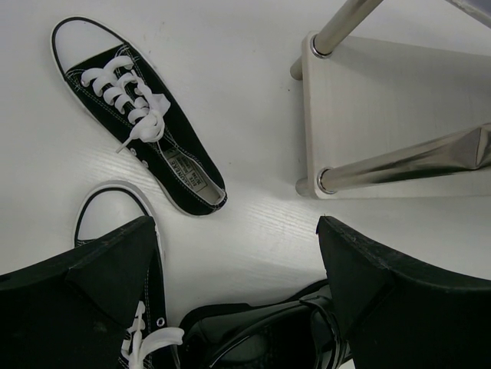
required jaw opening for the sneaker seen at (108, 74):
8 centimeters
